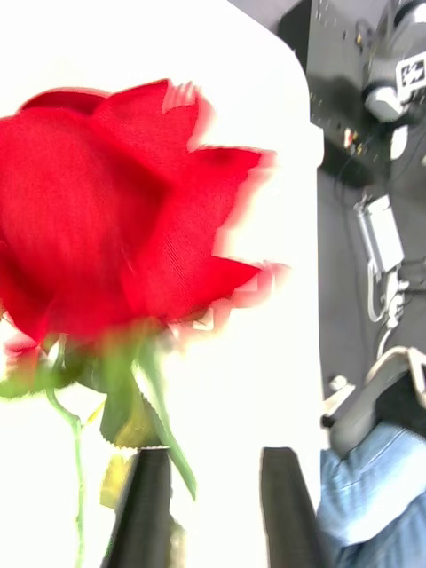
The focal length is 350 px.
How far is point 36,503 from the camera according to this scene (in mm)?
195

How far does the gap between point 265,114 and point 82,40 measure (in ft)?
0.587

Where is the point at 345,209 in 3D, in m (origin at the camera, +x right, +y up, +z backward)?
(0.794, 0.442, -2.012)

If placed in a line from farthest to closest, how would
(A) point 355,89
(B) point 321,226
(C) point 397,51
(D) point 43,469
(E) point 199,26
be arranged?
(B) point 321,226 → (A) point 355,89 → (C) point 397,51 → (E) point 199,26 → (D) point 43,469

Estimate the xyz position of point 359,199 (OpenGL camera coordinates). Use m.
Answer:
(0.917, 0.522, -2.104)

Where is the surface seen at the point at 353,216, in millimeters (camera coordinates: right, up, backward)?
(860, 405, -2059)

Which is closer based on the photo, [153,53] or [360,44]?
[153,53]

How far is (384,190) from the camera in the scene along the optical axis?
7.069 feet

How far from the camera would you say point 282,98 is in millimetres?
360

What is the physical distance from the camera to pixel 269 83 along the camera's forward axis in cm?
34.8

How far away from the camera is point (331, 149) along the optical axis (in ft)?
5.578

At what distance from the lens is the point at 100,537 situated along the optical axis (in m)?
0.213

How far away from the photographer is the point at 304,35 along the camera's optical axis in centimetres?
141.5

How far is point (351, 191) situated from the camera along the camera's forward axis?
2.047m

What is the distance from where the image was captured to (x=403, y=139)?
6.850 ft

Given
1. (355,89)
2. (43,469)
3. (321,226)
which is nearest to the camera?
(43,469)

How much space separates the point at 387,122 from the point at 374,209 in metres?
0.614

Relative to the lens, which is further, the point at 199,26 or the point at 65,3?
the point at 199,26

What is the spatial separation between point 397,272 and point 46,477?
238.2 centimetres

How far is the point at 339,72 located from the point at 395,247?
3.866 ft

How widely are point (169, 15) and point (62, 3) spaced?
88mm

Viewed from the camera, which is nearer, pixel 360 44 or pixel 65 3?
pixel 65 3

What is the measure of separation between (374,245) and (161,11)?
2157mm
